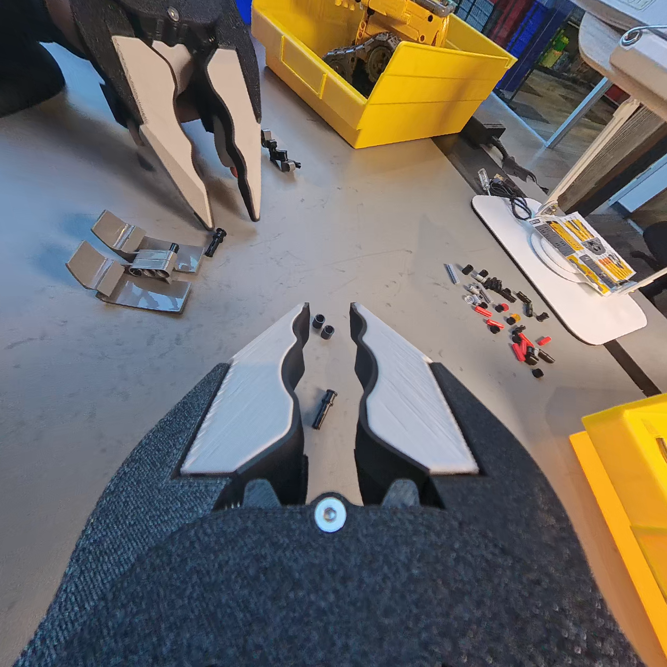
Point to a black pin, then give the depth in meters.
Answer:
(323, 409), 0.163 meters

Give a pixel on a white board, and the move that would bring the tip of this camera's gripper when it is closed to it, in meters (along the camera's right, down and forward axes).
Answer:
(563, 274), offset (0.270, -0.055, 0.176)

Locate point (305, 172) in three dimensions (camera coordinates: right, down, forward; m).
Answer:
(-0.029, -0.165, 0.285)

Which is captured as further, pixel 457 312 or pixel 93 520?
pixel 457 312

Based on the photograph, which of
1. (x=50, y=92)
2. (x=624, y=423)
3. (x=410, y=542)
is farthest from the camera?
(x=50, y=92)

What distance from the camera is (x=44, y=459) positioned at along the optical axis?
121mm

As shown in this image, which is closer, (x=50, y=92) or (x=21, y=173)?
(x=21, y=173)

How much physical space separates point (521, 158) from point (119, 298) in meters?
3.592

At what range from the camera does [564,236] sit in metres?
0.372

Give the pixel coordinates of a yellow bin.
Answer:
(382, 72)

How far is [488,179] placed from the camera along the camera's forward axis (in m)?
0.415

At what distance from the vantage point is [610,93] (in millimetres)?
3752

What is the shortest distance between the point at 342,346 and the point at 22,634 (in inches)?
7.03

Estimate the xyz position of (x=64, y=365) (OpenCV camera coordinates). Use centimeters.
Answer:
(-13.5, 1.6, 14.0)

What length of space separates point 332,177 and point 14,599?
0.343 m

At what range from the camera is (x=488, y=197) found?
379 millimetres

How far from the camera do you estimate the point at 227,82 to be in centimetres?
18.5

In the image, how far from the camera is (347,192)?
0.290 m

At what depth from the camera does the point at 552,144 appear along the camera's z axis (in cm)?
313.6

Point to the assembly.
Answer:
(140,267)

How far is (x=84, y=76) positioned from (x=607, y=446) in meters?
0.505
